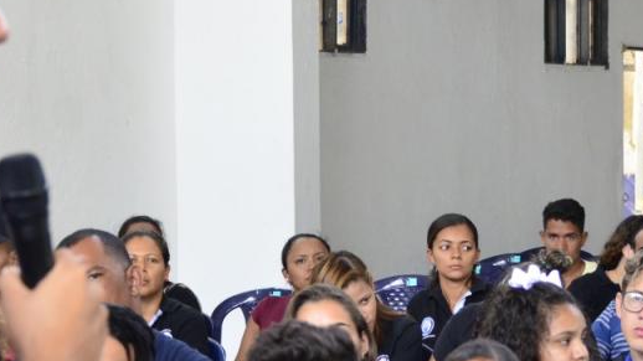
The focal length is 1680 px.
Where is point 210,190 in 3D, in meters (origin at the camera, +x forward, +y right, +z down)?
(7.18, -0.47, 0.04)

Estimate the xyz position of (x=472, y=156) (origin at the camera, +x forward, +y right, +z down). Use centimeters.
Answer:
(935, 84, -13)

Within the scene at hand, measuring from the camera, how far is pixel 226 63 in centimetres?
713

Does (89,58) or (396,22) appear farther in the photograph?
(396,22)

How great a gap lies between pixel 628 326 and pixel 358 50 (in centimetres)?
424

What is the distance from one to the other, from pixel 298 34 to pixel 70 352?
590 cm

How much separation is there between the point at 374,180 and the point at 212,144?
4.65 ft

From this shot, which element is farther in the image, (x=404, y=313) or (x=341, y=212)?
(x=341, y=212)

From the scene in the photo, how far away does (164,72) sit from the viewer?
7143 mm

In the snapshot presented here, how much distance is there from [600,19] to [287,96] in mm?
4518

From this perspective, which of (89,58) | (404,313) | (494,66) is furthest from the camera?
(494,66)

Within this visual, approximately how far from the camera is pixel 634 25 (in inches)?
451

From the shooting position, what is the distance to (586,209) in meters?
11.0

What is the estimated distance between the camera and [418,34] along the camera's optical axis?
8.77m

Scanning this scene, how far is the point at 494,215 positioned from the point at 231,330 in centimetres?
275

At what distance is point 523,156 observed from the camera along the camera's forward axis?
997 cm

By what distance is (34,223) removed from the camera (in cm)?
124

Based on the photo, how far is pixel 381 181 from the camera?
8449 millimetres

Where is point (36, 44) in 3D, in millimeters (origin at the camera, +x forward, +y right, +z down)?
(6304, -1061, -509)

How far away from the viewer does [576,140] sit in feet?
35.1

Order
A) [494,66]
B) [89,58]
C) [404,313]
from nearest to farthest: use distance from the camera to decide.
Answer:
[404,313] → [89,58] → [494,66]

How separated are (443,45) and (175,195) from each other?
7.73 ft

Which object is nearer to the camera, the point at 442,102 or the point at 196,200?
the point at 196,200
